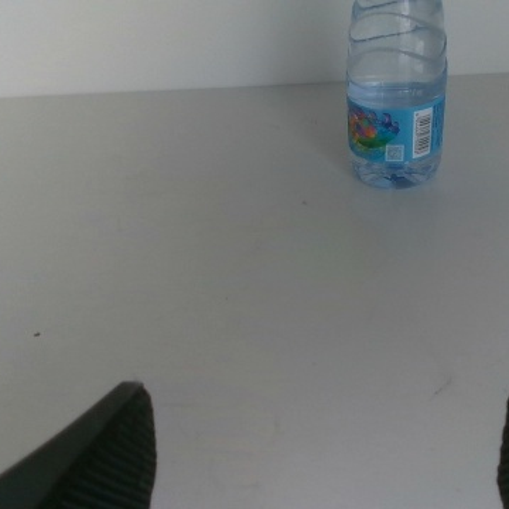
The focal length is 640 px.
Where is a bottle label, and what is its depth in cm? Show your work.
Position in the image: (395, 135)
Edges: (348, 131), (441, 129)
Size in pixels = sqrt((441 - 348)^2 + (131 - 129)^2) = 93 px
Real size: about 6.4 cm
Depth = focal length * real size / size in pixels = 640 * 6.4 / 93 = 44.0 cm
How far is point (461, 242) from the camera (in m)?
0.404
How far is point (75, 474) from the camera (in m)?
0.082
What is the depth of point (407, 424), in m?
0.296
